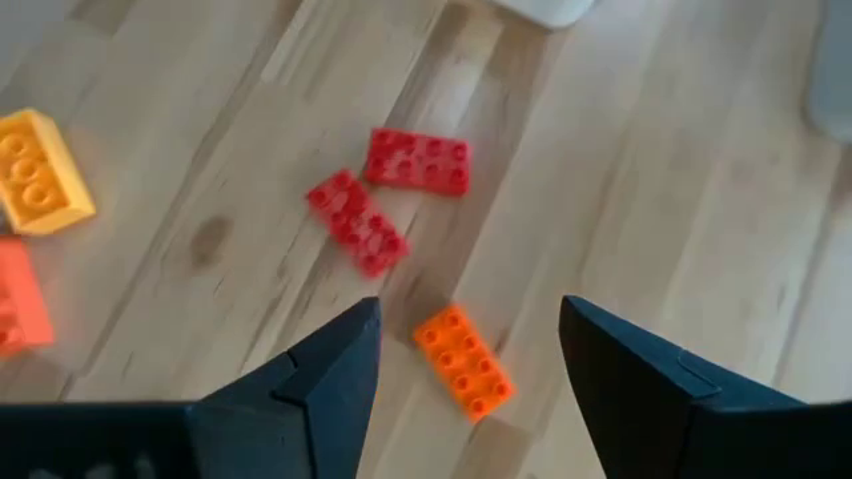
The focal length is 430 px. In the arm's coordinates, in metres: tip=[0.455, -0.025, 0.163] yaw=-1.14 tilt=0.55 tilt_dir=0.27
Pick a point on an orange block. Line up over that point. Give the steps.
Orange block: at (463, 359)
Spot straight below the gripper: (423, 318)
Offset right in the image ≈ 0.023 m
Offset up in the image ≈ -0.025 m
Image right, in the arm's axes = (cos(yaw), sin(yaw)) = (cos(-1.14), sin(-1.14)) = (0.418, -0.909)
Image up, in the arm's axes = (-sin(yaw), cos(yaw)) = (0.909, 0.418)
Move = offset right × image right + offset up × image up = 0.023 × (0.418, -0.909) + (-0.025) × (0.909, 0.418) = (-0.013, -0.031) m
New position = tip + move = (0.455, -0.025) + (-0.013, -0.031) = (0.442, -0.056) m
Length of the move = √((-0.013)² + (-0.031)²) = 0.034 m
Lined up before the move (within 0.02 m)? 0.034 ≥ 0.02, so no
